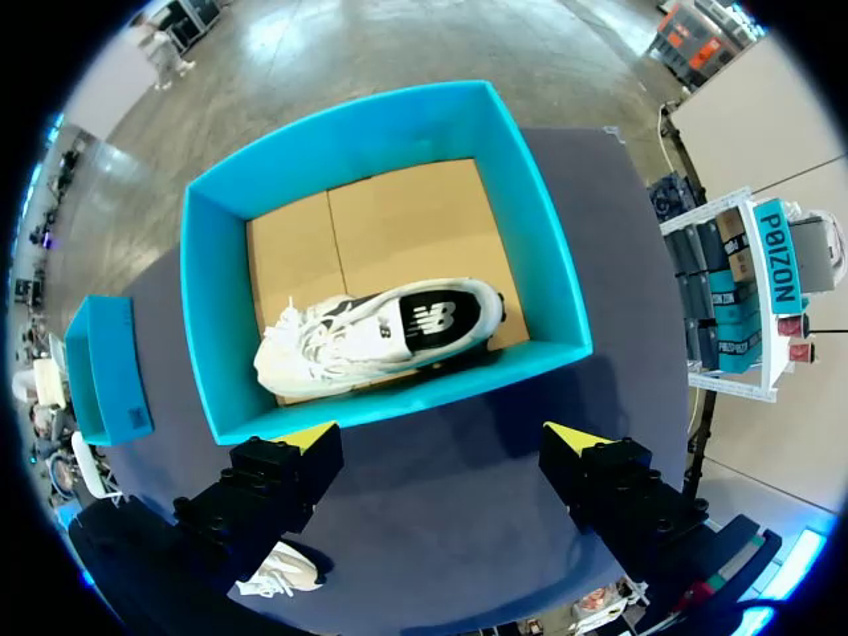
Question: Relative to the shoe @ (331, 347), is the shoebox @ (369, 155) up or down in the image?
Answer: up

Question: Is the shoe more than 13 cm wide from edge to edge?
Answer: no

